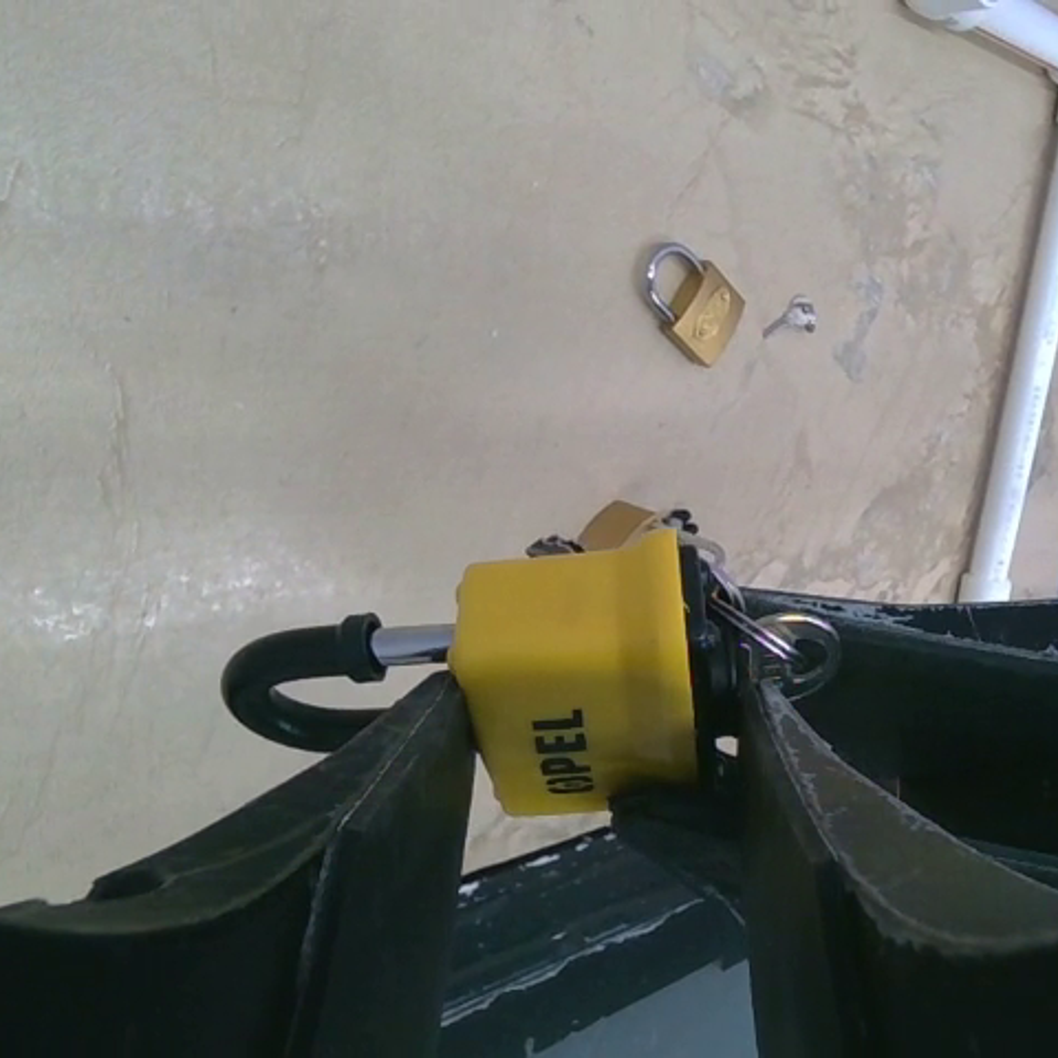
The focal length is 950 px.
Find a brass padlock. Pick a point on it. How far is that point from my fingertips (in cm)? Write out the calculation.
Where the fingertips would meet: pixel (604, 693), depth ~ 14.8 cm
Brass padlock: pixel (702, 314), depth ~ 41.9 cm
Forward = object depth - fingertip depth = 41.9 - 14.8 = 27.1 cm
Right of the fingertips ~ 2.8 cm
Down from the fingertips ~ -12.3 cm
Total distance = sqrt(forward**2 + right**2 + down**2) = sqrt(27.1**2 + 2.8**2 + (-12.3)**2) = 29.9 cm
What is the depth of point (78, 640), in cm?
29.0
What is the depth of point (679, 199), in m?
0.409
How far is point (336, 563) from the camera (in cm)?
34.3
